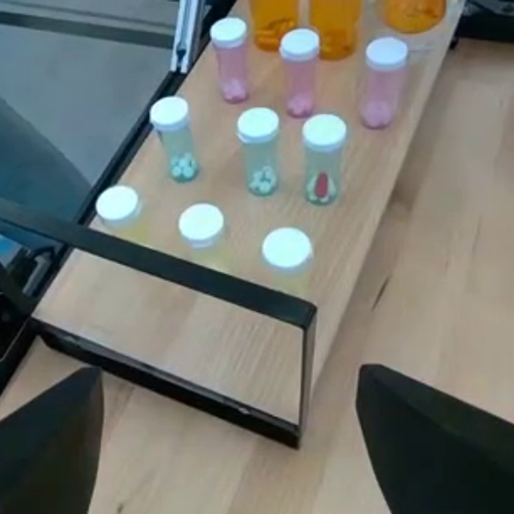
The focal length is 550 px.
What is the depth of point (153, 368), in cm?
35.1
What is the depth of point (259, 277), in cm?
36.7
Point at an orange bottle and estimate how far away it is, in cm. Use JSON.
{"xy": [267, 27], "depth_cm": 46.3}
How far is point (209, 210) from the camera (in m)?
0.321
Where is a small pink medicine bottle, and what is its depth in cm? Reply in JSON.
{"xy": [387, 51], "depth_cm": 36.4}
